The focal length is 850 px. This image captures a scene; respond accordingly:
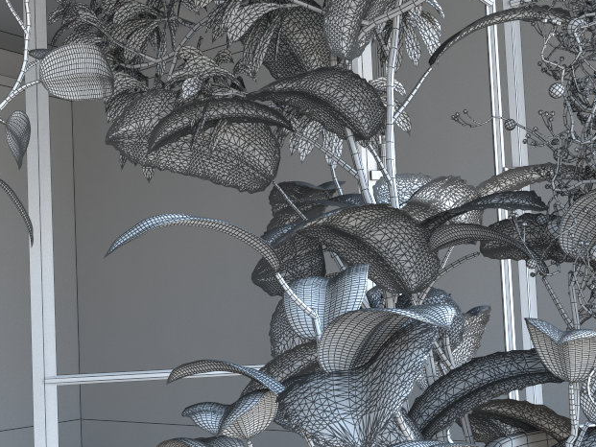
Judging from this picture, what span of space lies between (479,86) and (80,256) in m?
4.68

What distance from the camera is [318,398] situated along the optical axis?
73 centimetres

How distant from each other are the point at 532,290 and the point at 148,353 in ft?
20.3

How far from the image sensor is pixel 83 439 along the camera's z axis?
8846 mm

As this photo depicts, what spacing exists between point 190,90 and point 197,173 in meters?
0.23

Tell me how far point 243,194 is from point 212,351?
1.50 metres

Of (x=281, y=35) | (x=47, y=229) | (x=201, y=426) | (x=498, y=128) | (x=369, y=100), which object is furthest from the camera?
(x=498, y=128)

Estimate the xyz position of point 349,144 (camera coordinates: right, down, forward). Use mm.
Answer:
(81, -125, 1364)

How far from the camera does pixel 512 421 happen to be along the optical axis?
1283 millimetres

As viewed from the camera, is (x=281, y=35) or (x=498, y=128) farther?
(x=498, y=128)

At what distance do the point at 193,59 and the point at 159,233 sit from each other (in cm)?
707

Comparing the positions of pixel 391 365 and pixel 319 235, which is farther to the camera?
pixel 319 235

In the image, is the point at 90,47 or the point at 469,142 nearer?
the point at 90,47

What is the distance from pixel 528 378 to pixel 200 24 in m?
0.92

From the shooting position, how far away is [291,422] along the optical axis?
2.37 feet

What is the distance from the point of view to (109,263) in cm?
877

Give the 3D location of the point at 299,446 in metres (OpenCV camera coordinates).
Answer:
(0.02, 1.92, 7.25)

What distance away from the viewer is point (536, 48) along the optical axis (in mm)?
6317

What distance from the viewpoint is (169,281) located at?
8.27m

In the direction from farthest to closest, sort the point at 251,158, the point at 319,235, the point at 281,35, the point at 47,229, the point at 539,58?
the point at 539,58 > the point at 47,229 > the point at 281,35 > the point at 251,158 > the point at 319,235

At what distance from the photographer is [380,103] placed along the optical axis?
51.4 inches

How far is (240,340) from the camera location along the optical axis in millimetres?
7706

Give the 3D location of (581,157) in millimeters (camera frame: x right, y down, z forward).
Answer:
(352, -81, 1087)
